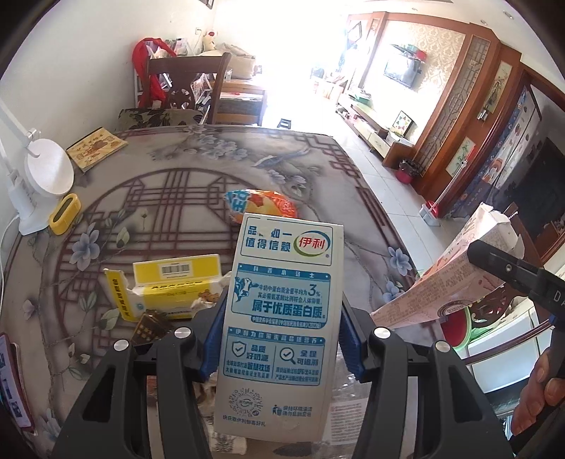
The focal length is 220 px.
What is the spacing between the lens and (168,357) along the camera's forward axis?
60mm

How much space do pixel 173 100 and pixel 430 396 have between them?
1138 mm

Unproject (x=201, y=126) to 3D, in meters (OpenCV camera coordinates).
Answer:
(-0.238, -0.328, 0.548)

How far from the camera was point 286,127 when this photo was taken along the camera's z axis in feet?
7.478

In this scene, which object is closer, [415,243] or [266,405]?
[266,405]

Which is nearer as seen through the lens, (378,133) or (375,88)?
(378,133)

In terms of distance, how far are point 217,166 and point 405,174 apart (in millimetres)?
2395

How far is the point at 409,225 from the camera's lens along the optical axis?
5.713 feet

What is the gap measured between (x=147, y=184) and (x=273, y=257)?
1.294 feet

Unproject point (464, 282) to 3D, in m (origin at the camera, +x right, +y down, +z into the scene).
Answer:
(0.139, 0.034, 0.120)

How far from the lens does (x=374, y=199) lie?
0.484 meters

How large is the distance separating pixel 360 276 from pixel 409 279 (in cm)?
11.6

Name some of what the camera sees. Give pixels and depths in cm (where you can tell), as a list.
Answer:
- blue-and-white milk carton [283, 317]: 8.7 cm
- yellow holder [65, 213]
- torn yellow box [169, 286]: 22.4 cm
- book [95, 148]
- white desk lamp [39, 176]
- pink carton [448, 278]: 13.1 cm

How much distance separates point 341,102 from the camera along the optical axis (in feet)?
10.571

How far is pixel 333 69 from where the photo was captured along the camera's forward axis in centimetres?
375.9

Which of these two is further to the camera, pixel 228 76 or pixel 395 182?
pixel 395 182

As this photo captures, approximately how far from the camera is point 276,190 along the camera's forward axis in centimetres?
42.4

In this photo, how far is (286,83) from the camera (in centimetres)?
399.7
